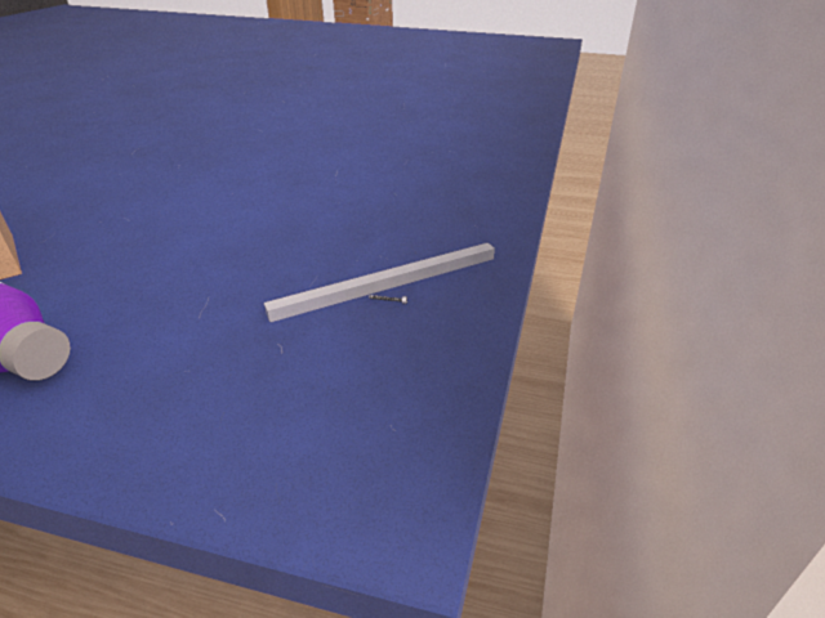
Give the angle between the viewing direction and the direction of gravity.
About 53°

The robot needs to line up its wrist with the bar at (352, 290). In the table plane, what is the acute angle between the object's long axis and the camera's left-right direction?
About 26°

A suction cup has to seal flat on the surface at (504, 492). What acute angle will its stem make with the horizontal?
About 90°

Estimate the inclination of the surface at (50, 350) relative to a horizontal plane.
About 90°

